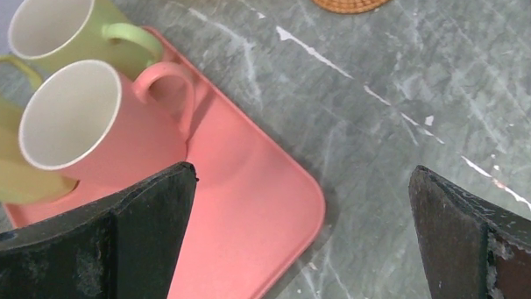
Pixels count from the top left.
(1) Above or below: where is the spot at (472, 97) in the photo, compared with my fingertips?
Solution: above
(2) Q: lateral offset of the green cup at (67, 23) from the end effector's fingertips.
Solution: left 8.6 inches
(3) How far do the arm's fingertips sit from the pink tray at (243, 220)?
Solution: 6.9 inches
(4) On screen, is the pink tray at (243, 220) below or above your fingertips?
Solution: below
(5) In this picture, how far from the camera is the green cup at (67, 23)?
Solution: 13.2 inches
